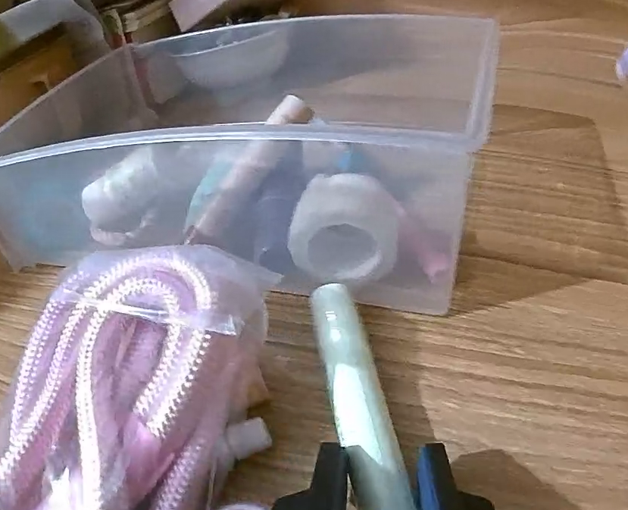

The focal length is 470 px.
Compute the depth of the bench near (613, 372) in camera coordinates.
~0.134 m.

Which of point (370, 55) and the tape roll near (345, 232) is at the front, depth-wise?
The tape roll near (345, 232).

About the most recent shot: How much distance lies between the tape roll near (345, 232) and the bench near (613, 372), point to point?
~0.106 m.

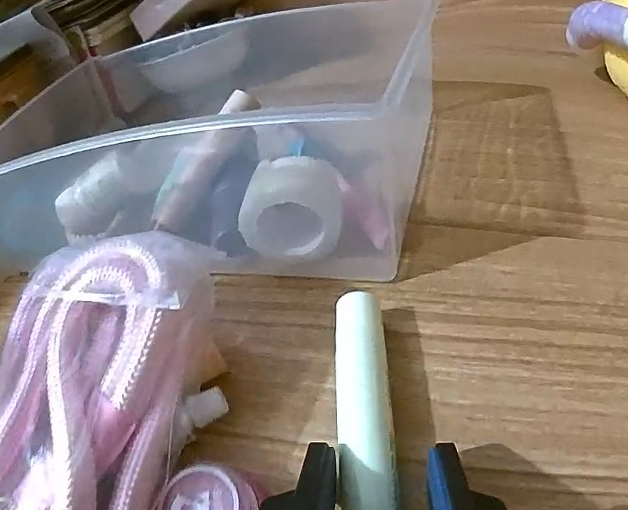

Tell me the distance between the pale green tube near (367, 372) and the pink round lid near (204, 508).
~0.061 m.

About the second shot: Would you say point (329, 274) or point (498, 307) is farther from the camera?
Point (329, 274).

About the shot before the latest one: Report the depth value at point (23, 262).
~0.250 m.

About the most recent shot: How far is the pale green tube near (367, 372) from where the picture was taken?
~0.132 m.

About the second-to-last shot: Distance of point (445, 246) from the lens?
~0.145 m.

